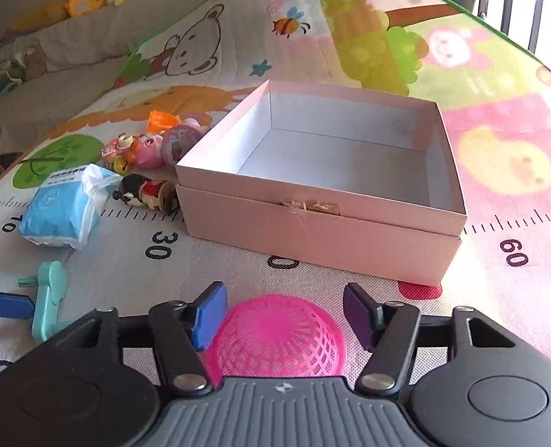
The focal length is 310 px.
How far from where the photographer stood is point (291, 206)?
201 millimetres

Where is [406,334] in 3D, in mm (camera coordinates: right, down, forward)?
(34, 29, 74)

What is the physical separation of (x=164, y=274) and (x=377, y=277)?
0.160 meters

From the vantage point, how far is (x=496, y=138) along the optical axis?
0.313 m

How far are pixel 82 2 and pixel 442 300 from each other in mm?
1919

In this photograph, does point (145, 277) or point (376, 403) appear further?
point (145, 277)

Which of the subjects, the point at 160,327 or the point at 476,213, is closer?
the point at 160,327

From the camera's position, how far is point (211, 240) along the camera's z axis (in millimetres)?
253

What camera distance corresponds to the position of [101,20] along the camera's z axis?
44.68 inches

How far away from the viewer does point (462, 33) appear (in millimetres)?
387

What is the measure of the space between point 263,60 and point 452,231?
20.58 inches

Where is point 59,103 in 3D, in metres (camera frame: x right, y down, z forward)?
(-0.734, -0.395, 0.837)

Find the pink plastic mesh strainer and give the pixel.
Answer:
(278, 341)

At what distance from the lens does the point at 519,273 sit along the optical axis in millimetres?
203

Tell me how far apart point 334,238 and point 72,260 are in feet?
0.738

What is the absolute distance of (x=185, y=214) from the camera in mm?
242

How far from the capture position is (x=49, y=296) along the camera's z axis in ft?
0.621

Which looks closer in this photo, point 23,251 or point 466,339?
point 466,339

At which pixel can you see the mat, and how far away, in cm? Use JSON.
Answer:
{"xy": [493, 163], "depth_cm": 29.4}
